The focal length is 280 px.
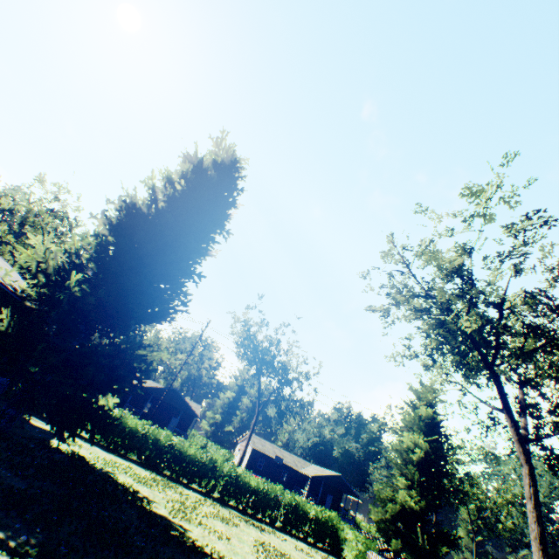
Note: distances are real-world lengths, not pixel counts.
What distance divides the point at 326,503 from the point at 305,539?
4003 centimetres

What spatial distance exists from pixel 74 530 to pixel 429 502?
26.7 m

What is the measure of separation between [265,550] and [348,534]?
1098cm

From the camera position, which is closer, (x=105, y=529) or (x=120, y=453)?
(x=105, y=529)

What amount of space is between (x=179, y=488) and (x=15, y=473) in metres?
10.9

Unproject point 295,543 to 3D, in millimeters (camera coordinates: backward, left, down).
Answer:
(-17406, -1006, 16454)

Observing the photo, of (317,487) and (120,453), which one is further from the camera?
(317,487)

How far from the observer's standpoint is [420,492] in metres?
23.8

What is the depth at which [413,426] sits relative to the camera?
2692cm

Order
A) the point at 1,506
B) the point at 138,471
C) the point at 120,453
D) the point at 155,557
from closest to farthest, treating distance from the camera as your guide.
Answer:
the point at 1,506 → the point at 155,557 → the point at 138,471 → the point at 120,453

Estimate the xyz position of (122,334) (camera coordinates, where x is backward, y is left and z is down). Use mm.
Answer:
(-14375, 8063, 2808)

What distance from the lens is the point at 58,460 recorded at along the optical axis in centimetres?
1109

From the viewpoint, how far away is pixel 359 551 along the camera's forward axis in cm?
1861

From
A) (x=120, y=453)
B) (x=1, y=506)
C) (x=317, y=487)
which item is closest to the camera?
(x=1, y=506)

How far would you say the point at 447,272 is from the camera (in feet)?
58.3

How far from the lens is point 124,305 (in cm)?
1295

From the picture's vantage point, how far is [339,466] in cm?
6656

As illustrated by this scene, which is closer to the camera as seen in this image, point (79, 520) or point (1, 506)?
point (1, 506)

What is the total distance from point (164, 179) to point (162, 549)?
17.8 metres

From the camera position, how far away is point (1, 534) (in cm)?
562

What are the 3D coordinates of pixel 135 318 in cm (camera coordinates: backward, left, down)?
(-1395, 717, 194)

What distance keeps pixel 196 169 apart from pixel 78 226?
26108 millimetres

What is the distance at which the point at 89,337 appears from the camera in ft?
44.6
